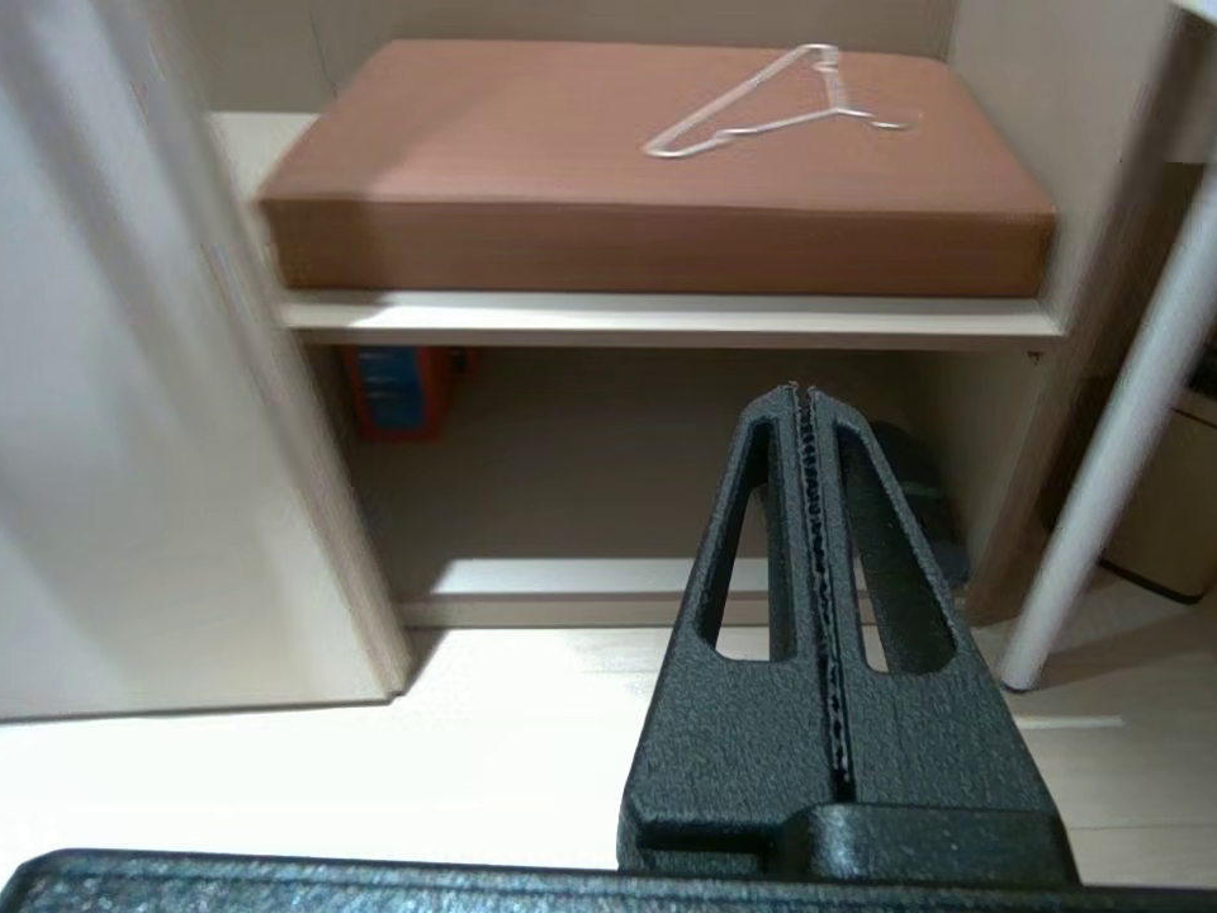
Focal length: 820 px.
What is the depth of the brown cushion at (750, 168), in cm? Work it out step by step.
True span: about 67.9 cm
Edges: (281, 163), (1026, 172)
Span in pixels = sqrt((1026 - 281)^2 + (172 - 163)^2) = 745 px
Depth = focal length * true span / span in pixels = 820 * 67.9 / 745 = 74.7 cm
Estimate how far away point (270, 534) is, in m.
0.724
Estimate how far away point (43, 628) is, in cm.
77.2
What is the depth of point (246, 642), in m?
0.816
